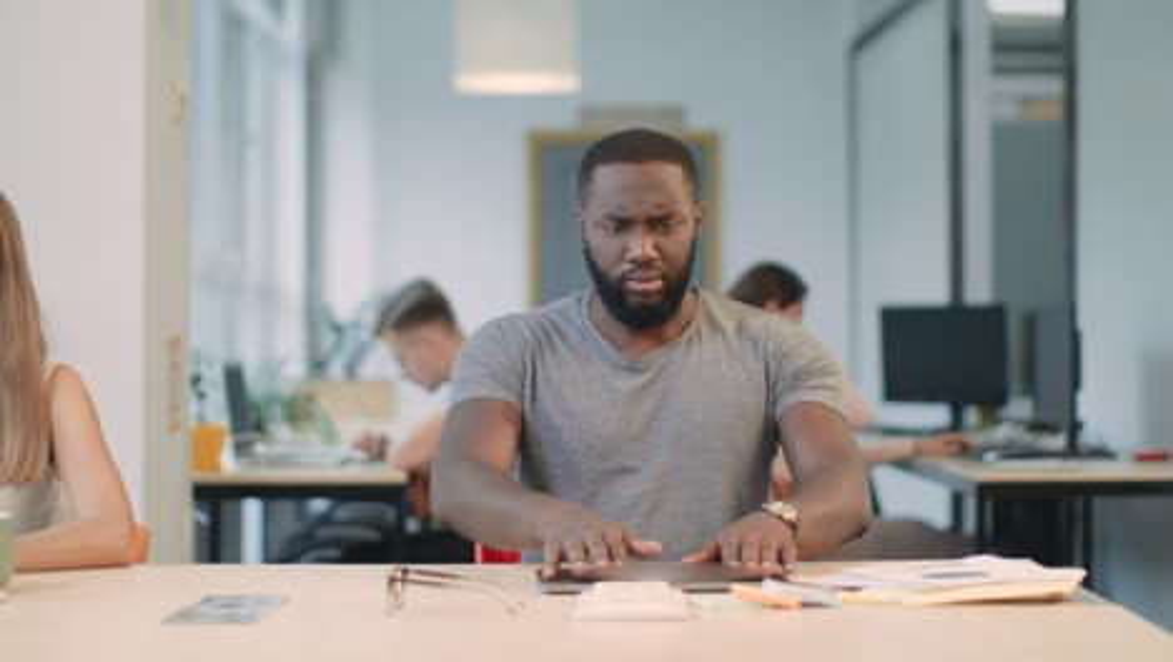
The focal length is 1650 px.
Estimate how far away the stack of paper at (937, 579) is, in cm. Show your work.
Opposite edges: (798, 583), (1083, 570)
True size ≈ 35.6 cm
Apparent size = √((1083 - 798)² + (583 - 570)²) = 285 px
Depth = focal length · true size / apparent size = 1650 · 35.6 / 285 = 206.1 cm
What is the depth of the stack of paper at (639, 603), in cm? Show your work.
Opposite edges: (574, 604), (690, 604)
True size ≈ 13.6 cm
Apparent size = 690 - 574 = 116 px
Depth = focal length · true size / apparent size = 1650 · 13.6 / 116 = 193.4 cm
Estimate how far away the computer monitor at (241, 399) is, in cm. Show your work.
Opposite edges: (234, 361), (247, 432)
True size ≈ 22.9 cm
Apparent size = √((247 - 234)² + (432 - 361)²) = 72 px
Depth = focal length · true size / apparent size = 1650 · 22.9 / 72 = 524.8 cm
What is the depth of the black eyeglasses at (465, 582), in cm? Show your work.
Opposite edges: (386, 601), (522, 603)
True size ≈ 17.2 cm
Apparent size = √((522 - 386)² + (603 - 601)²) = 136 px
Depth = focal length · true size / apparent size = 1650 · 17.2 / 136 = 208.7 cm
